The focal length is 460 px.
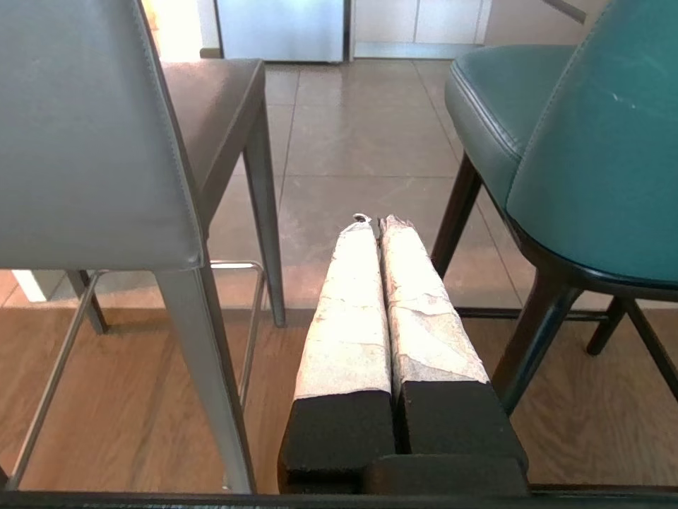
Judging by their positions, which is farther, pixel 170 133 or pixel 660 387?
pixel 660 387

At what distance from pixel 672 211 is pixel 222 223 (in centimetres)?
114.5

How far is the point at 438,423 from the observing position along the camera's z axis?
74 millimetres

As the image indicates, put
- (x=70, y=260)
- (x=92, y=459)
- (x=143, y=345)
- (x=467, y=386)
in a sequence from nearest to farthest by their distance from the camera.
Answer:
(x=467, y=386)
(x=70, y=260)
(x=92, y=459)
(x=143, y=345)

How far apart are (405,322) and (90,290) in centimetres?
95.4

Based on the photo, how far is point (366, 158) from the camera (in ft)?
5.191

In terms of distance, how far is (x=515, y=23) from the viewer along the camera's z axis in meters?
1.889

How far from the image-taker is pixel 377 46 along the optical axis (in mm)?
2302

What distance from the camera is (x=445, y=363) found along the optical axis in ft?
0.277

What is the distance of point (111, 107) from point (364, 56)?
2.273 metres

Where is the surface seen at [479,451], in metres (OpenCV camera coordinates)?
(0.022, 0.030, 0.069)

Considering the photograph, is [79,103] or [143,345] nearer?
[79,103]

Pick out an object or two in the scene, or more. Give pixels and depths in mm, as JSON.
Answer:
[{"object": "teal stool", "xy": [645, 155], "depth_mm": 282}, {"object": "grey stool", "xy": [24, 134], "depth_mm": 278}]

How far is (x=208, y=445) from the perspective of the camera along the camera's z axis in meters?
0.810

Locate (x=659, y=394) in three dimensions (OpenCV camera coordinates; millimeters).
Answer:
(621, 272, 875)

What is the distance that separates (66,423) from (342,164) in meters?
1.084

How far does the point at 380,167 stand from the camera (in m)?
1.534

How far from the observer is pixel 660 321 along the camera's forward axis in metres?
1.019
